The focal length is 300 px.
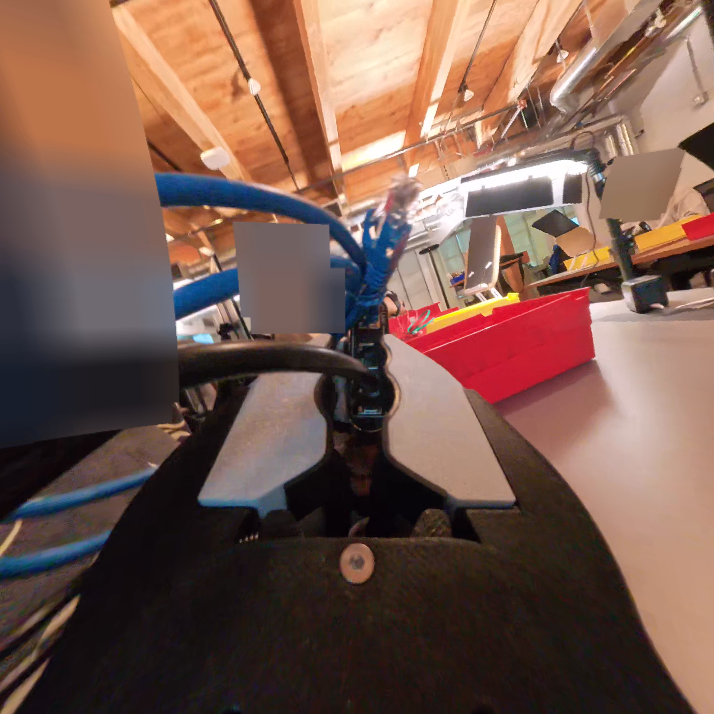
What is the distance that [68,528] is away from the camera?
165 mm

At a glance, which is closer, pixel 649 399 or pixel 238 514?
pixel 238 514

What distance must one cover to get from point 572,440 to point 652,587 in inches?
5.68

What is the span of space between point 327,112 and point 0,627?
387.9 centimetres

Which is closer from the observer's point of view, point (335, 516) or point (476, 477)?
point (476, 477)

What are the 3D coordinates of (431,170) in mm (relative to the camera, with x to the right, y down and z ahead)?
(1140, -2866, 4604)

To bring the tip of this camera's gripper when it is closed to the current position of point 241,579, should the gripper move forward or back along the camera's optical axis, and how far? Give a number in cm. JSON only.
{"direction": "back", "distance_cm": 9.7}

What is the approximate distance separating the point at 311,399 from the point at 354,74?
13.942 ft

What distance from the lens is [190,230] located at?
4527 mm

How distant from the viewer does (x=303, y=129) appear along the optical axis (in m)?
3.656

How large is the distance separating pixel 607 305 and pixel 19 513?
1.028 meters

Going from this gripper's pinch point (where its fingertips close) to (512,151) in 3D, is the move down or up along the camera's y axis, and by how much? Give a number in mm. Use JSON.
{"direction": "up", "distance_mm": 3121}

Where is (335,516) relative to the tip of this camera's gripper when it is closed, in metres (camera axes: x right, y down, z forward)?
(-0.016, 0.128, 0.080)

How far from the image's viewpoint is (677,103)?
3.807m

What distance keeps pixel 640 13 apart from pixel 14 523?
4693 millimetres

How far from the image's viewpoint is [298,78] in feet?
9.713

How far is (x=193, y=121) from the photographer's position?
2.579 m

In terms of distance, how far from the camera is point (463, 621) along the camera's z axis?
0.143 feet

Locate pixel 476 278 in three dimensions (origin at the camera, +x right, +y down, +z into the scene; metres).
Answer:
(0.509, -0.335, 1.274)

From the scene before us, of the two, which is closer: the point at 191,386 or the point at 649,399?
the point at 191,386

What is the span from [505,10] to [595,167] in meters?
3.943

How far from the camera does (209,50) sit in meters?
2.433

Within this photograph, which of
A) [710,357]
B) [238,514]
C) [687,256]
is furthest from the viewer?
[687,256]

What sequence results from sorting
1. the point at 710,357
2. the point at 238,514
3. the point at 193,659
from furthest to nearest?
the point at 710,357 > the point at 238,514 > the point at 193,659

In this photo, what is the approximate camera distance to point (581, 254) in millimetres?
2567

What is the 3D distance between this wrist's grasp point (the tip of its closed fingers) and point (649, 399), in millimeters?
320

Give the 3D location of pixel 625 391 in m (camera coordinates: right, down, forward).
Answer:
(0.287, 0.037, 0.320)
